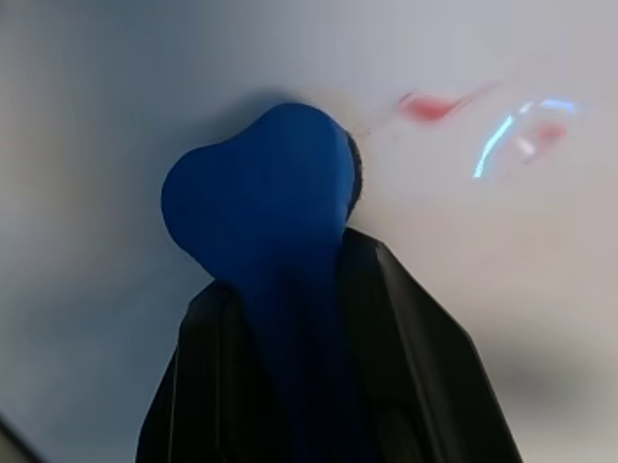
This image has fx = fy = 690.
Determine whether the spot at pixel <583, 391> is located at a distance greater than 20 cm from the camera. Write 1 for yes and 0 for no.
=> 0
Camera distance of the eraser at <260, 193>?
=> approx. 12.2 cm
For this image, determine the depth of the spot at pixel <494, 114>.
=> approx. 13.5 cm
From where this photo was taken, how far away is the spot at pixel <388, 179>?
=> approx. 14.6 cm
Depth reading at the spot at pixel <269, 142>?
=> approx. 12.2 cm
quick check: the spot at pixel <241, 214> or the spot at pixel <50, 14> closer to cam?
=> the spot at pixel <241, 214>
